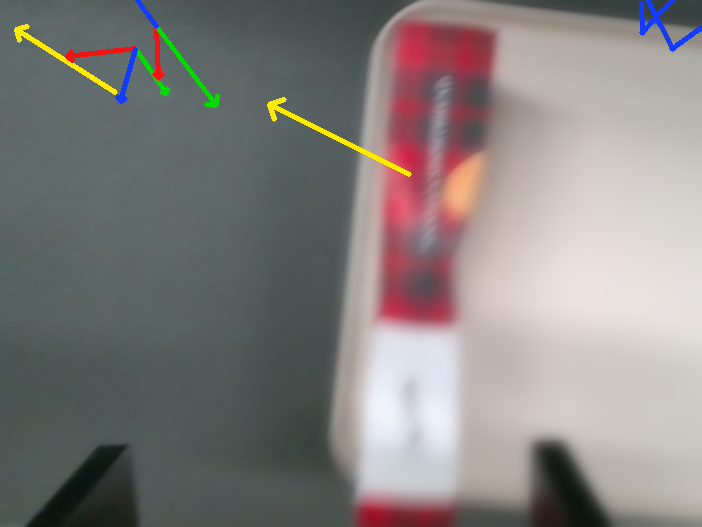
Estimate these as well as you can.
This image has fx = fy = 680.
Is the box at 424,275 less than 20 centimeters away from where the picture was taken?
No.
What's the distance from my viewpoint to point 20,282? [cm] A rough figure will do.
38 centimeters.
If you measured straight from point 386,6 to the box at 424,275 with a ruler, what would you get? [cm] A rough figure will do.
17 centimeters.
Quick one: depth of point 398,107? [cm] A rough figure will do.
27 centimeters.
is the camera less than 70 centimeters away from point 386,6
Yes.
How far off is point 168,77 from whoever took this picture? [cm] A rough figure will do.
36 centimeters.
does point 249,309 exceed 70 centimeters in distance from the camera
No.
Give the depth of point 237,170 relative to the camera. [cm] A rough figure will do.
37 centimeters.
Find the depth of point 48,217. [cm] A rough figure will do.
37 centimeters.
